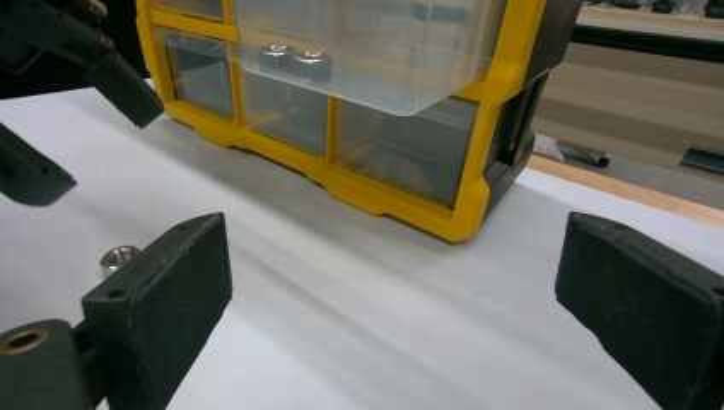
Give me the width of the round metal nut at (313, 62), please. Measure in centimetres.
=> My estimate is 1.4 cm.
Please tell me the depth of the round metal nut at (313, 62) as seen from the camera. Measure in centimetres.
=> I'd estimate 18.3 cm.
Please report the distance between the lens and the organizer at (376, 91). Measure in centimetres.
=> About 16.7 cm.
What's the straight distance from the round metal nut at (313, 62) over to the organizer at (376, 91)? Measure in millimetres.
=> The distance is about 40 mm.
